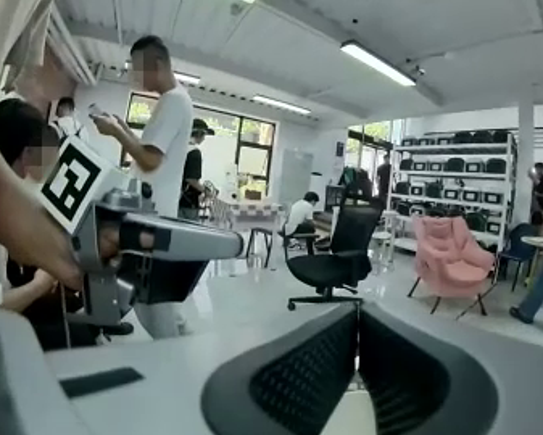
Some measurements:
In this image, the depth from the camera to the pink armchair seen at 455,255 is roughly 6.3 ft.
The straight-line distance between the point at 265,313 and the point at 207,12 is 10.4 ft.
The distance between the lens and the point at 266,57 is 10.6 ft.
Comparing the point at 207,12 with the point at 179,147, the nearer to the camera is the point at 179,147.
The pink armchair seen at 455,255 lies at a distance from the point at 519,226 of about 4.5 ft.
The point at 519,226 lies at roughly 6.7 ft from the camera.
